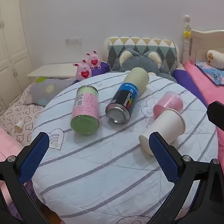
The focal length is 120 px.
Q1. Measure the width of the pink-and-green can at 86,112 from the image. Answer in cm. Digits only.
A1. 6.2

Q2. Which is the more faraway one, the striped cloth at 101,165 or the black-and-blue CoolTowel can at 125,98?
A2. black-and-blue CoolTowel can

